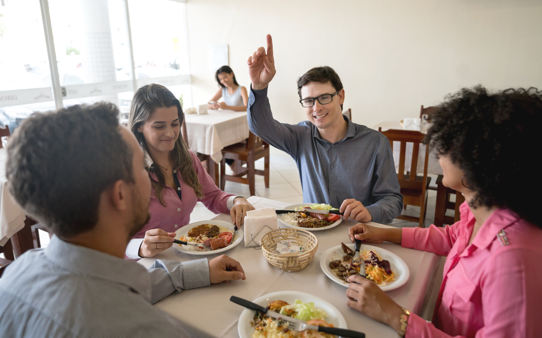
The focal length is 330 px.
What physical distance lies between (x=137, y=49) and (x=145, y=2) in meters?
0.80

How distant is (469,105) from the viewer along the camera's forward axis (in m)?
0.89

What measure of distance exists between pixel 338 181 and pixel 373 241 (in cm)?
55

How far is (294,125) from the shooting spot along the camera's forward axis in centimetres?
191

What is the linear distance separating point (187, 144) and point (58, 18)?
2.39 metres

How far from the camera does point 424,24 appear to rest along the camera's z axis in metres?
4.11

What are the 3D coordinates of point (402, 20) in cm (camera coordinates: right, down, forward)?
(170, -192, 421)

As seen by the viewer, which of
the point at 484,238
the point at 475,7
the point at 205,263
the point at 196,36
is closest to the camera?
the point at 484,238

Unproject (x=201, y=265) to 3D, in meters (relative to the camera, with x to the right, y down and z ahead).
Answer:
(-0.22, 0.30, 1.02)

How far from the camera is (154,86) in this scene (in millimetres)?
1521

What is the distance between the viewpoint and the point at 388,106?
14.9ft

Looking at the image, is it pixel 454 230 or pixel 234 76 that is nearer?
pixel 454 230

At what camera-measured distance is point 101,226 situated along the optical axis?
696 millimetres

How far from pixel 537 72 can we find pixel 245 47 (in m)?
3.94

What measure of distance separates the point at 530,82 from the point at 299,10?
121 inches

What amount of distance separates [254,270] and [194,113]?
340 centimetres

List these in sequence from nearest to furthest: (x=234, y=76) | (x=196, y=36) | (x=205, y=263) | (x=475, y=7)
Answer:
(x=205, y=263) < (x=475, y=7) < (x=234, y=76) < (x=196, y=36)

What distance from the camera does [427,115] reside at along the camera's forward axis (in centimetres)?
130

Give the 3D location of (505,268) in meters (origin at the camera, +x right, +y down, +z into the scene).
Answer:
(0.53, 0.23, 0.74)

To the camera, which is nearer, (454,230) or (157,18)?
(454,230)

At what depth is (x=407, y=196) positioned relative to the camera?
9.29 feet

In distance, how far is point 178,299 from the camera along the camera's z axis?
37.4 inches

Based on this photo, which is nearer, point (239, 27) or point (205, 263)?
point (205, 263)
